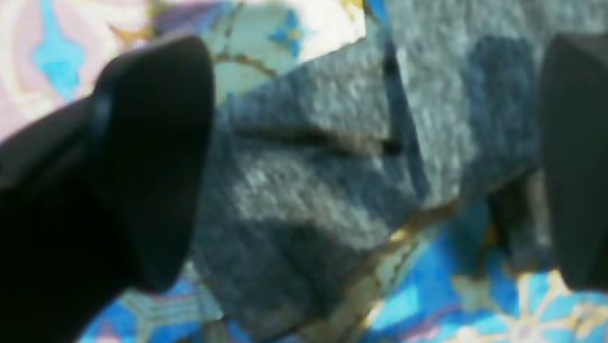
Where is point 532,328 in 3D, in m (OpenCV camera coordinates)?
(0.077, 0.052, 0.198)

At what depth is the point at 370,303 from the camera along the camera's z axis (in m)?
0.193

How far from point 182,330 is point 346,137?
0.078 meters

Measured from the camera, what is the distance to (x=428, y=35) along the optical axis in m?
0.157

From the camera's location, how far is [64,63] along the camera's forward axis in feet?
0.562

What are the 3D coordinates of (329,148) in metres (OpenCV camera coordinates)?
(0.008, -0.006, 0.165)

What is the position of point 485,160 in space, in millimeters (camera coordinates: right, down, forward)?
(50, -3, 159)

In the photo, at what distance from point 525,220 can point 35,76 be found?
5.79 inches

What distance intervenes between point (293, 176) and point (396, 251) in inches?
1.77

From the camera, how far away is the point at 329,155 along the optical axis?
0.166 meters

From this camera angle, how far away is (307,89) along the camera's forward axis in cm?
16.2

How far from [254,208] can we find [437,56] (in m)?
0.065

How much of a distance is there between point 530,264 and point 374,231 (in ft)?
0.198

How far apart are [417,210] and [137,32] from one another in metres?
0.091

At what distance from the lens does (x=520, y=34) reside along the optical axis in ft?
0.510

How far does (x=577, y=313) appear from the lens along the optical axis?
19.7cm

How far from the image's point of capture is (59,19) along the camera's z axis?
0.552 feet

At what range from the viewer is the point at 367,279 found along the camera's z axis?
0.191 m
